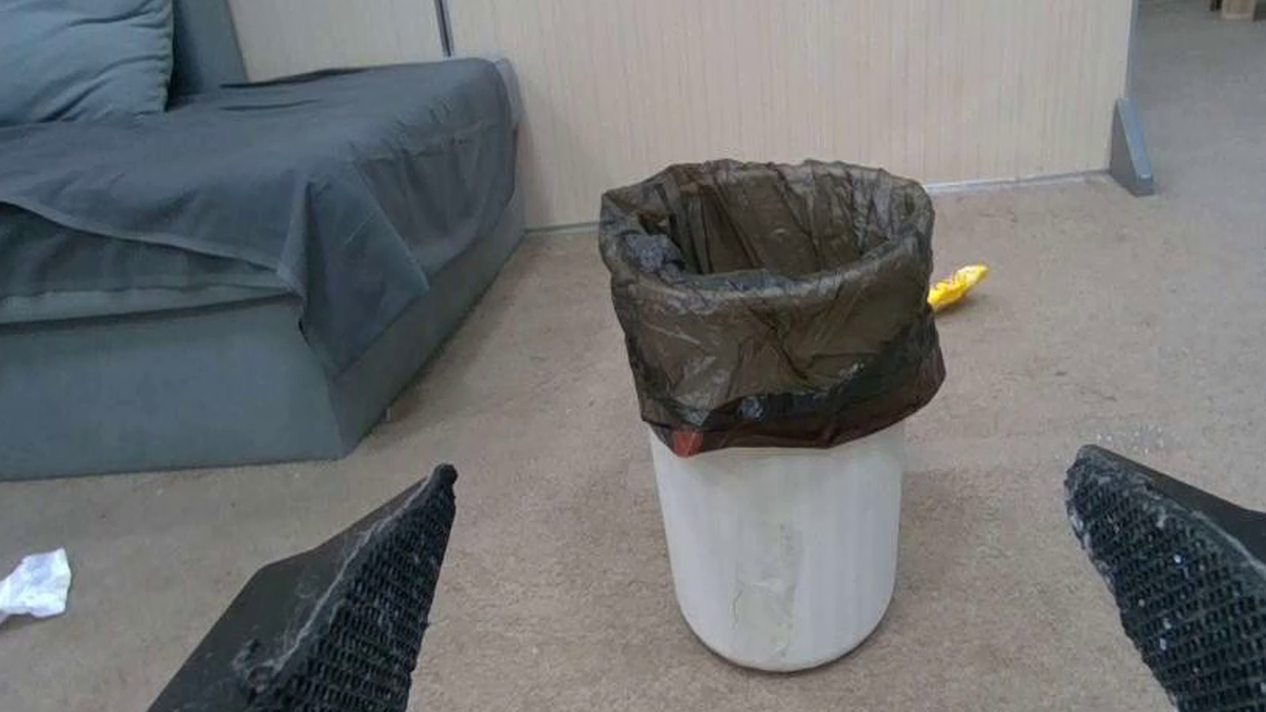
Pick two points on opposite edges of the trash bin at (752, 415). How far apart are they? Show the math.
Actual span ≈ 19.4 cm
Opposite edges: (646, 422), (922, 405)
Span in the image = √((922 − 646)² + (422 − 405)²) = 277 px
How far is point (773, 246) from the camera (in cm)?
68.2
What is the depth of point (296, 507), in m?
0.873
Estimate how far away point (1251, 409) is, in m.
0.836
